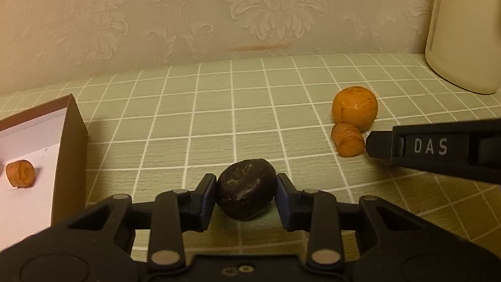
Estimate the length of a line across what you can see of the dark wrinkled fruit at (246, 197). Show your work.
Physical size ≈ 3.4 cm
Edges: (246, 160), (246, 221)
Size in the image = 221 − 160 = 61 px
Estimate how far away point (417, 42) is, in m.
0.36
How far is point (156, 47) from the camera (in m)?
0.34
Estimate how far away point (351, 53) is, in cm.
34.1
